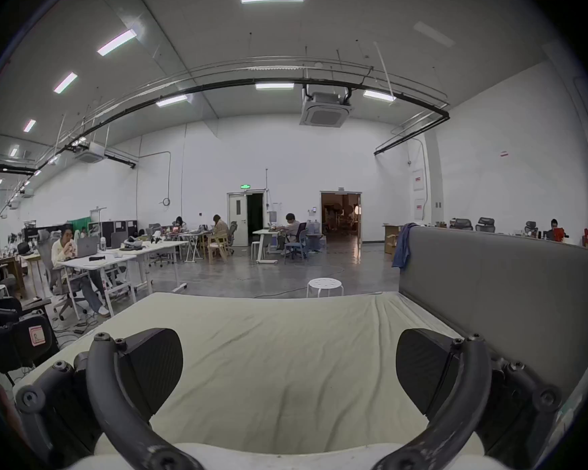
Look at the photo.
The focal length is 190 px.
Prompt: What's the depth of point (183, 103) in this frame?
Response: It's 497.9 cm away.

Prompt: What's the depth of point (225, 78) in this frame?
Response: It's 391.4 cm away.

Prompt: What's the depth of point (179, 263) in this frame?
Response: It's 434.4 cm away.

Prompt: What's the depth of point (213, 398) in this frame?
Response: It's 42.9 cm away.

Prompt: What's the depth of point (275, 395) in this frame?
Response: It's 47.4 cm away.

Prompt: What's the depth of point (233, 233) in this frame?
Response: It's 565.7 cm away.

